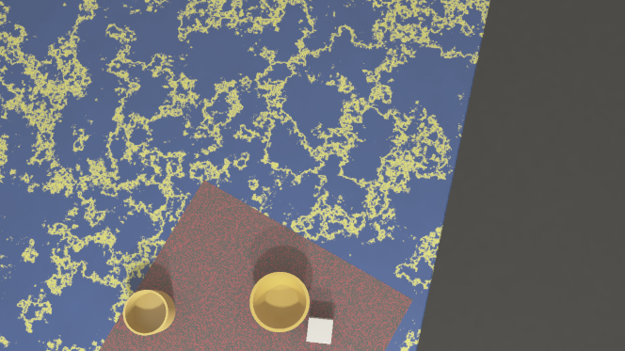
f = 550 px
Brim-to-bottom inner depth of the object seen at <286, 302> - 33 mm
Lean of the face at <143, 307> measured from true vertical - 90°
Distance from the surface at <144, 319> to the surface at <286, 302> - 221 mm
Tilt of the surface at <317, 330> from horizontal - 0°
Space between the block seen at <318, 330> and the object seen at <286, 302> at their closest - 8 mm
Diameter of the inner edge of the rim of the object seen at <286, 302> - 80 mm
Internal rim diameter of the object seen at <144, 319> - 61 mm
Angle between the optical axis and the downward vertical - 12°
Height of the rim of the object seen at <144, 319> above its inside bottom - 36 mm
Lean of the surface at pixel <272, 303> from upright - 90°
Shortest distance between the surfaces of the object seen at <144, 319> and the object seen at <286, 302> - 121 mm
